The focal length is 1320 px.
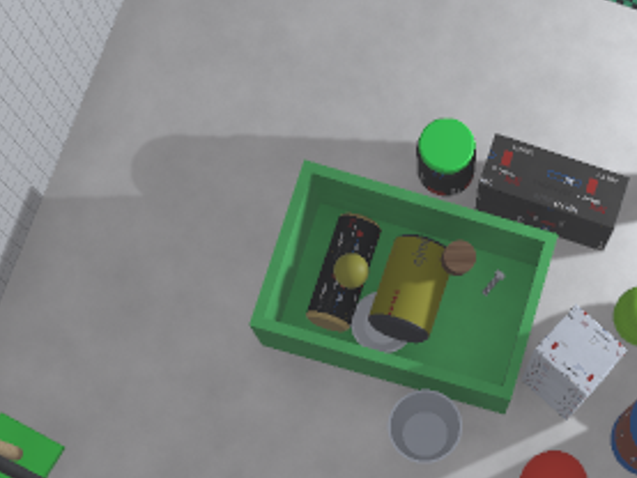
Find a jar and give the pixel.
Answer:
[447, 157]

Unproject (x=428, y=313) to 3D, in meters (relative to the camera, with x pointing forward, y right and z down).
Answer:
(1.525, 0.124, 0.085)

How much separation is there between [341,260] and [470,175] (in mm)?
198

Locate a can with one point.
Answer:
(329, 293)

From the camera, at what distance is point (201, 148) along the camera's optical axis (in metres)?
1.68

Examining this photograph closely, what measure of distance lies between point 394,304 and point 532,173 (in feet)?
0.73

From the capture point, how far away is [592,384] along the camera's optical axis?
136.4 cm

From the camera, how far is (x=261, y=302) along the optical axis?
150.3cm

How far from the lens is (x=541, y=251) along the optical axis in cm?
153.6

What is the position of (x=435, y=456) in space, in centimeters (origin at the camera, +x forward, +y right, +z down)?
(152.3, 13.2, 25.0)

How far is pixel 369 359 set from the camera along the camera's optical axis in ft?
4.84

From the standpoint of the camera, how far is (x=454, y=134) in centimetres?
156.0

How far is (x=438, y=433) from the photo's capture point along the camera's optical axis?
61.57 inches

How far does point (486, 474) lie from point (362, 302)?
9.98 inches

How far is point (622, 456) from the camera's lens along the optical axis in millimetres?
1498
